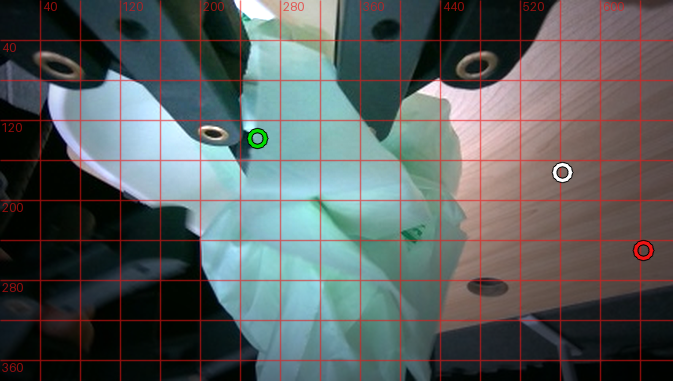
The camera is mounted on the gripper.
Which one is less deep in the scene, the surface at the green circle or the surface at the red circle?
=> the surface at the green circle
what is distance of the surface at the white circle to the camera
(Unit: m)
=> around 0.293m
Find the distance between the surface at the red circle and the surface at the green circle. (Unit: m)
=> around 0.421m
